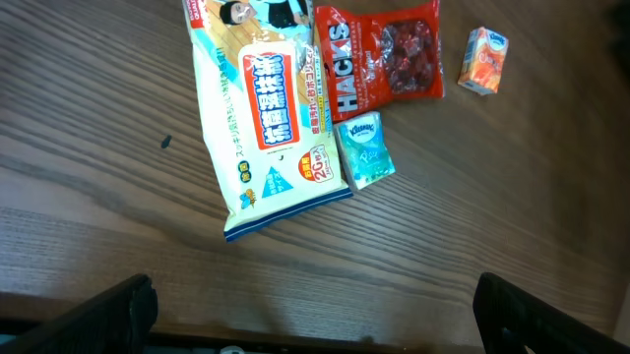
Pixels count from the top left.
What is the depth gap between the gripper fingertips and the orange box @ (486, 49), along the approach direction only?

About 372 mm

how much sideways and how much vertical for the gripper to target the orange box

221 mm to the right, then 41 mm up

